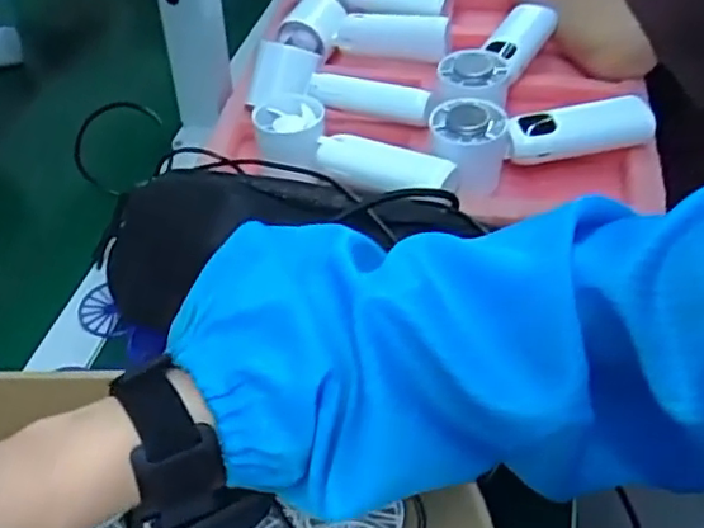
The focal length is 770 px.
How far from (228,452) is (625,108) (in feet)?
1.35

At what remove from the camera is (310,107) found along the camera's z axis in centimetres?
59.1

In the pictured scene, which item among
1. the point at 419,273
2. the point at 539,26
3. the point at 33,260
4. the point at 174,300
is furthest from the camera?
the point at 33,260

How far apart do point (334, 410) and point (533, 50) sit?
1.563 ft

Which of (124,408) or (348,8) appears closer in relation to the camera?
(124,408)

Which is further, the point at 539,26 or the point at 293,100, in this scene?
the point at 539,26

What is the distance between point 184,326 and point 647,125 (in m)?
0.39

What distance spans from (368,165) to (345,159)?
0.69 inches

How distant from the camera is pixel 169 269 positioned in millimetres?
446

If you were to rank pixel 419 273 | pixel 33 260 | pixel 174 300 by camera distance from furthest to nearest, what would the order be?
pixel 33 260, pixel 174 300, pixel 419 273

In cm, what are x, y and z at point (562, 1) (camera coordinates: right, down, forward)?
(18.5, -23.4, 70.9)

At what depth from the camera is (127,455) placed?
290 millimetres

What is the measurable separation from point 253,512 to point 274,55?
0.41 meters

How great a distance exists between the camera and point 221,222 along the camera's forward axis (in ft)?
1.52

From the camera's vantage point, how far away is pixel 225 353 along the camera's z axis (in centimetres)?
30.9

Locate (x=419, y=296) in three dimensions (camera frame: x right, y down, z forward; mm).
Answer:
(26, 13, 310)

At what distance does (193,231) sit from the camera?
0.46 meters

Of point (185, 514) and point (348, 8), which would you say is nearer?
point (185, 514)

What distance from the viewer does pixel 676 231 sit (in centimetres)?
32.0

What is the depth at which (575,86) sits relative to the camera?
66.1 centimetres

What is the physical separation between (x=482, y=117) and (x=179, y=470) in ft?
1.18

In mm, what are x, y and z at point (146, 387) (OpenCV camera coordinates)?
(-86, 51, 313)

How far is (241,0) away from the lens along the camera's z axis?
0.92m
